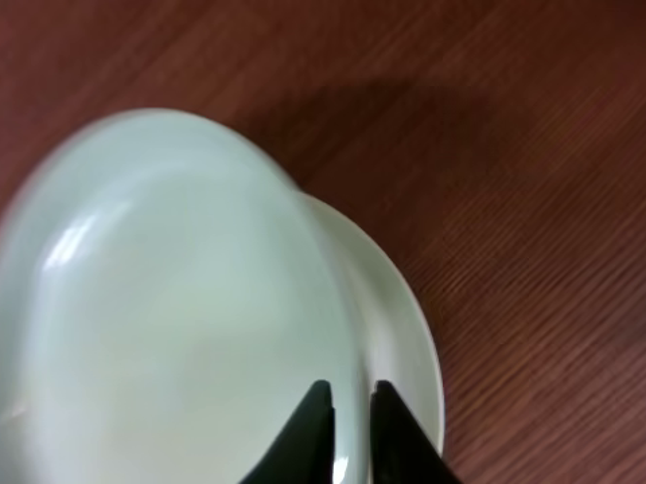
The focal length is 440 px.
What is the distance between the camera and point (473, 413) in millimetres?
183

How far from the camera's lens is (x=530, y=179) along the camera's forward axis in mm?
190

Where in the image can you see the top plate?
(170,309)

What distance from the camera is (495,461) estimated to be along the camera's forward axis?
0.581 feet

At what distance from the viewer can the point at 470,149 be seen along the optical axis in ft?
0.66

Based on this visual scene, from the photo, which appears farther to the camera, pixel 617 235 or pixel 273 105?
pixel 273 105

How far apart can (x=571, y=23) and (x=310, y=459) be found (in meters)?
0.22

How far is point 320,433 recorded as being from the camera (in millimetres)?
71

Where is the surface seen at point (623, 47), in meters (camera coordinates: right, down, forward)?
(0.136, -0.088, 0.187)

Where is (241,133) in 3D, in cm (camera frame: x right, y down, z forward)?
(-4.3, -5.8, 23.8)

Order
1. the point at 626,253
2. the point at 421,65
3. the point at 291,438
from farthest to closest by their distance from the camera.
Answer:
the point at 421,65
the point at 626,253
the point at 291,438

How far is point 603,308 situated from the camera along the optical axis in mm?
174

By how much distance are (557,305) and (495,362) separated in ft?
0.12

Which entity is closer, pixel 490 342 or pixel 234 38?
pixel 490 342

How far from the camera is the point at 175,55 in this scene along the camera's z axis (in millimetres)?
259

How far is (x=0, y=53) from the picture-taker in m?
0.30

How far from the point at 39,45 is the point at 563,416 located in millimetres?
365

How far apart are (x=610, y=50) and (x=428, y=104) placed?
0.277 ft
